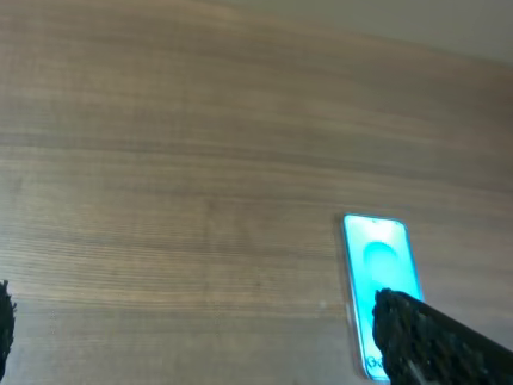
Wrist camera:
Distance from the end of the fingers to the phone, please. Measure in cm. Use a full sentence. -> Measured from the fingertips, the phone is 33.2 cm away.
